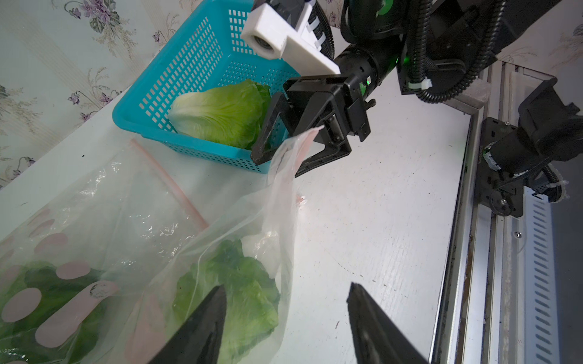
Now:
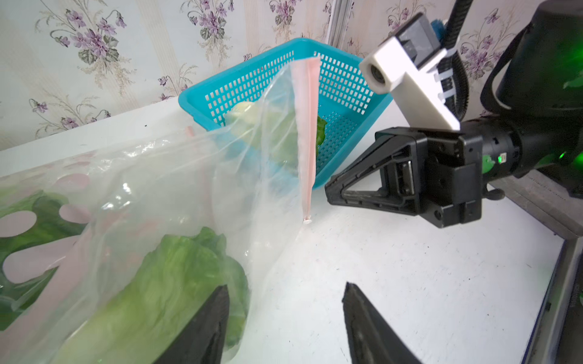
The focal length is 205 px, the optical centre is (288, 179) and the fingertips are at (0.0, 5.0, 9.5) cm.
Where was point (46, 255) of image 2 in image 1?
[70, 314]
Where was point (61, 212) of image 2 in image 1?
[59, 275]
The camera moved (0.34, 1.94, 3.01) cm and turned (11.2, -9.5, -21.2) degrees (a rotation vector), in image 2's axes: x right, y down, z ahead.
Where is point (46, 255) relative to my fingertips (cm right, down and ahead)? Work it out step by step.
In image 1: (70, 314)
Lens distortion: small, but non-square pixels can throw off triangulation
Depth ≈ 17.6 cm
Right of the camera ≈ -20.9 cm
Down from the camera ≈ 6.2 cm
From the fingertips = (right, down, depth) - fingertips = (-20.9, 6.2, 17.6) - (0.0, 5.0, 9.5) = (-20.9, 1.2, 8.1) cm
Between the fingers? no
